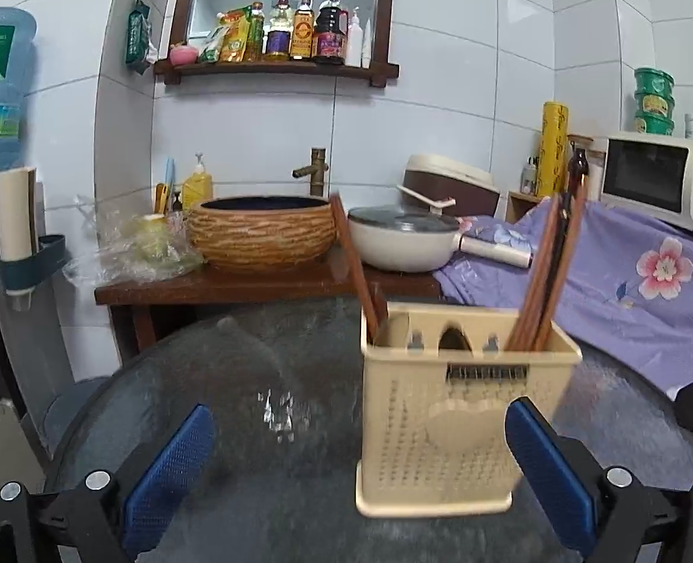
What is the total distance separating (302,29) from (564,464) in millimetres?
1177

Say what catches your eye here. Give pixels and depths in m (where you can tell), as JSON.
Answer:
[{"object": "wooden-handled spoon", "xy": [356, 267], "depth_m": 0.229}, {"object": "woven basin", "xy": [260, 234], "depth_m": 0.748}, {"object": "white pot", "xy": [403, 243], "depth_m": 0.800}, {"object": "purple flowered cloth", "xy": [677, 285]}, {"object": "microwave", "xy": [659, 177], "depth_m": 0.697}, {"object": "cream plastic utensil holder", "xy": [451, 422], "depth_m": 0.210}]

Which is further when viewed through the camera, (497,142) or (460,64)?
(497,142)

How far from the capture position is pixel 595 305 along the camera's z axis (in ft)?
2.27

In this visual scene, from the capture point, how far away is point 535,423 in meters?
0.09

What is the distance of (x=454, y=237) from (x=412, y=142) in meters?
0.50

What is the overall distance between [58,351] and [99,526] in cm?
96.1

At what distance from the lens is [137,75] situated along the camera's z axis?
79.2 centimetres

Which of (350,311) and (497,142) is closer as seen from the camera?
(350,311)

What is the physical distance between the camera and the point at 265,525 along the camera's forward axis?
0.23 m

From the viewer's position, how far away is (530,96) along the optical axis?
1.18 m

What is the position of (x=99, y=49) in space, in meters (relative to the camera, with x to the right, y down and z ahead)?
(-0.560, -0.527, 0.555)

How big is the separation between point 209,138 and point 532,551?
1.22 meters

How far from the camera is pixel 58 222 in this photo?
2.155 feet

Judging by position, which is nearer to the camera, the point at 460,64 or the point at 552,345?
the point at 552,345

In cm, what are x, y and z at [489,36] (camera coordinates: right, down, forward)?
(52.4, -93.3, 107.2)

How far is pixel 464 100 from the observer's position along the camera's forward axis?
1.15 m

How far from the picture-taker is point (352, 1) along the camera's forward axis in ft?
3.19
